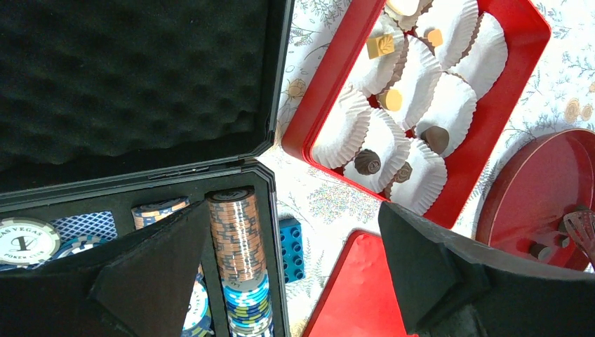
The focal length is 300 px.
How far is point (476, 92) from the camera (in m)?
0.364
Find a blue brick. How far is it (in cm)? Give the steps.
Position in the image: (290, 226)
Endpoints: (289, 219), (295, 280)
Size in the image = √((295 − 289)² + (280 − 219)²) = 61 px
Real size ≈ 6.5 cm
Depth = focal length × real size ÷ size in the image = 300 × 6.5 ÷ 61 = 32.0 cm
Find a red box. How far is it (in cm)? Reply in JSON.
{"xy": [527, 31], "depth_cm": 33.4}
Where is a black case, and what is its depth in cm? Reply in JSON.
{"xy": [139, 108], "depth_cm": 19.0}
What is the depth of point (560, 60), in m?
0.431
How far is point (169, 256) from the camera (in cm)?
10.3
